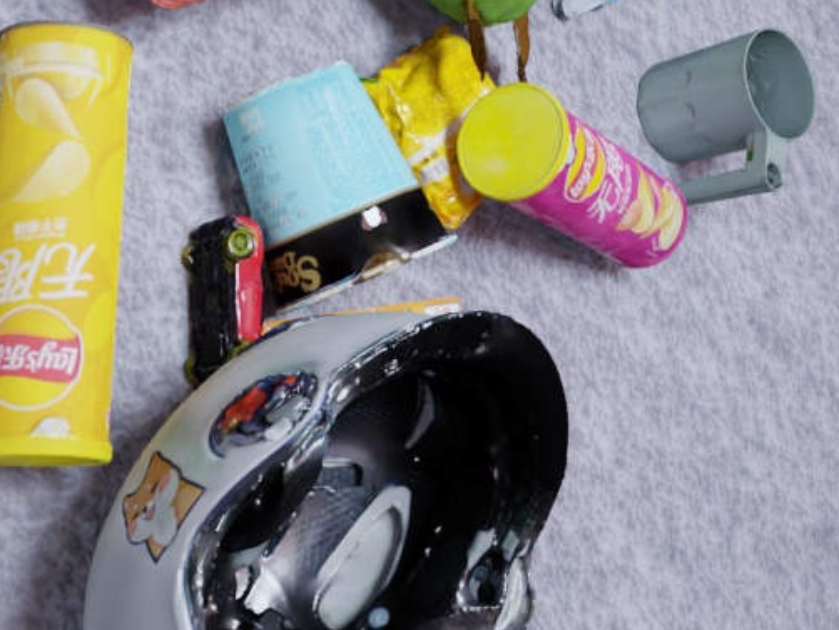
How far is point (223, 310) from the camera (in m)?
0.81
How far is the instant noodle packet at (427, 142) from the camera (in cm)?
95.0
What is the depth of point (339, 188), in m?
0.81
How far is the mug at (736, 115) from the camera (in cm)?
111.4
